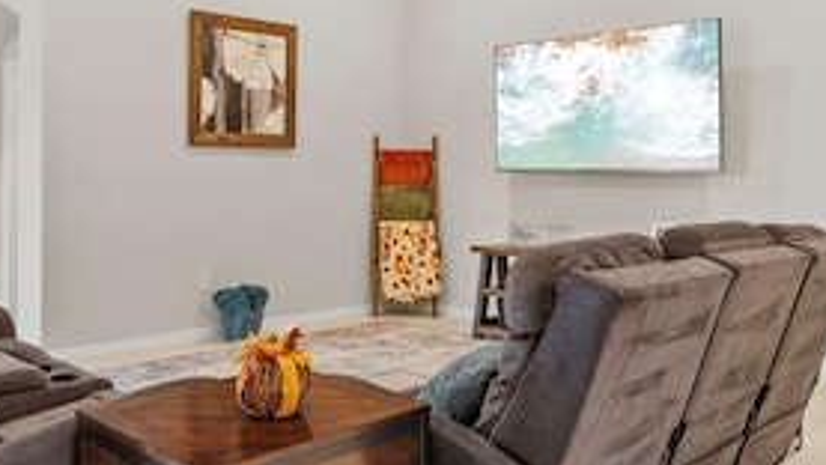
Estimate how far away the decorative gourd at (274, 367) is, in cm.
196.1
